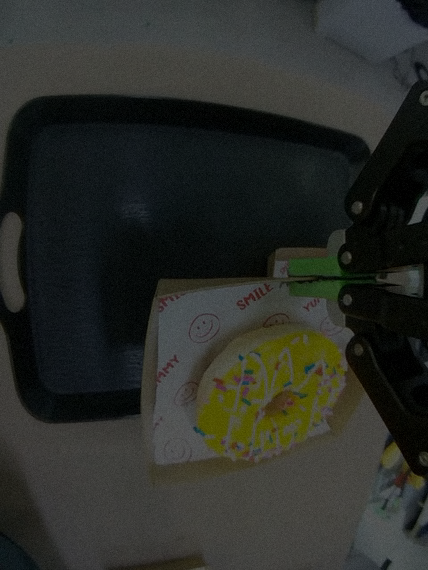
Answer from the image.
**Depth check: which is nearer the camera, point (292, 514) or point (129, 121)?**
point (129, 121)

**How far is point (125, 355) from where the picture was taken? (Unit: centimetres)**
28.6 centimetres

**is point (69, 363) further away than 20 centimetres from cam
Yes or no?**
yes

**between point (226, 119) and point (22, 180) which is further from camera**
point (226, 119)

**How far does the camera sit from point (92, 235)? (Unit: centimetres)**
26.6 centimetres

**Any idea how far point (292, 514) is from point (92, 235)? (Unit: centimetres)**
47.1 centimetres

